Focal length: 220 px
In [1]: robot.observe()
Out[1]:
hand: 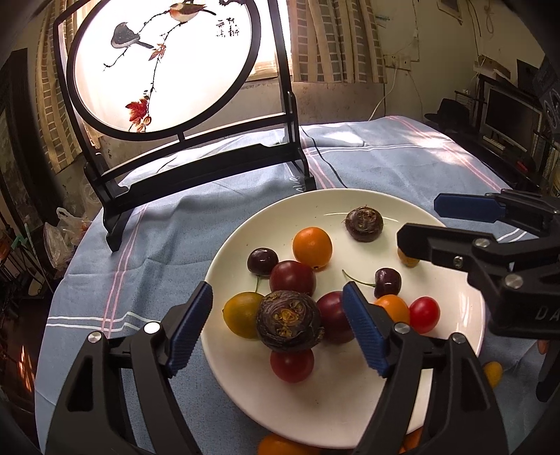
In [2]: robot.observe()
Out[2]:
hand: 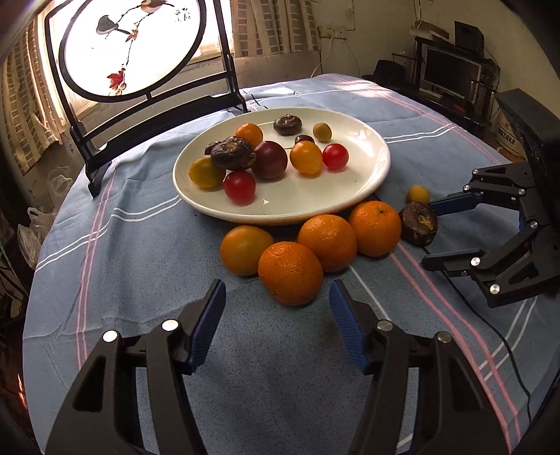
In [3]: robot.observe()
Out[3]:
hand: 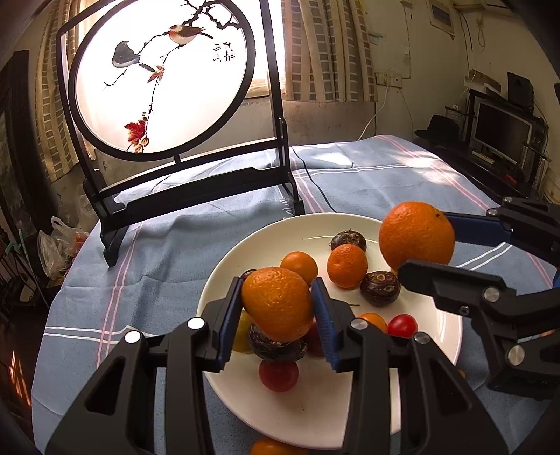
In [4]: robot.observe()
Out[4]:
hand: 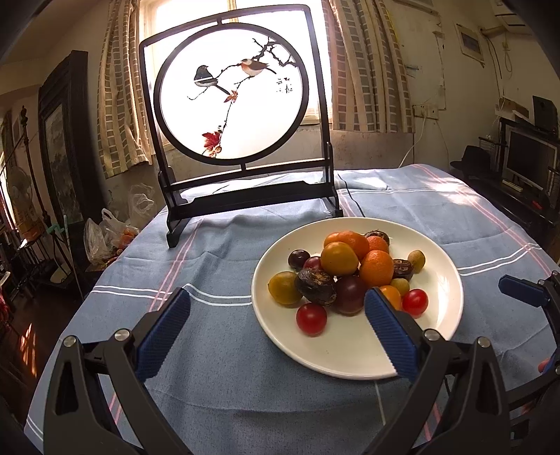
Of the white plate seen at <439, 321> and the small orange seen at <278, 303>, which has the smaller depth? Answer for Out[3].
The small orange.
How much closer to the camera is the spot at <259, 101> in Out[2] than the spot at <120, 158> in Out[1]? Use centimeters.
41.6 centimetres.
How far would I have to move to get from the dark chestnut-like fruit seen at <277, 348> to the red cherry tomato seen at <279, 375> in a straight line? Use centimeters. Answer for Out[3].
Around 2.8 centimetres.
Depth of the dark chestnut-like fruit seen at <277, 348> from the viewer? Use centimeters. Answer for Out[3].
Around 12.9 centimetres.
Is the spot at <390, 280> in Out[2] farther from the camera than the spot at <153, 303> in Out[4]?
No.
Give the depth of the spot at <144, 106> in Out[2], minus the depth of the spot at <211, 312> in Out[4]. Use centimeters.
5.9 centimetres.
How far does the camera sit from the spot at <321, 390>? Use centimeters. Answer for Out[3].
Around 13.8 centimetres.
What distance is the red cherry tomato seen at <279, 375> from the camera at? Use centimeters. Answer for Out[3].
Around 13.3 centimetres.
